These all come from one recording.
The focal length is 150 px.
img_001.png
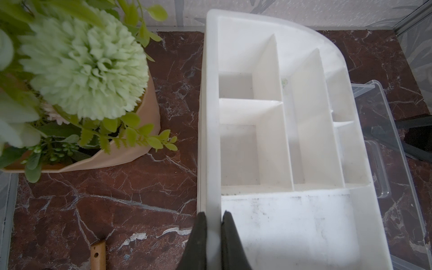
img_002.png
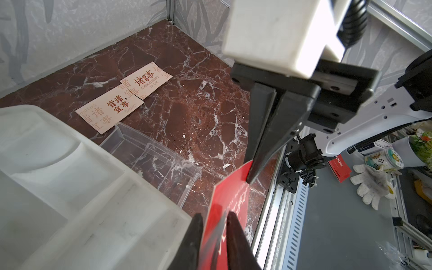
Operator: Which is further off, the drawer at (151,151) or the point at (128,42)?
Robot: the point at (128,42)
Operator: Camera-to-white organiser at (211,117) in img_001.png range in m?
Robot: about 0.098 m
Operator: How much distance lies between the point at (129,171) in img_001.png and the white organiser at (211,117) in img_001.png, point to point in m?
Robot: about 0.307 m
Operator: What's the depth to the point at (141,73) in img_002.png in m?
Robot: about 0.521 m
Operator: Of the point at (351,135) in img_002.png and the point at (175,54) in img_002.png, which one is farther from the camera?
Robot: the point at (175,54) in img_002.png
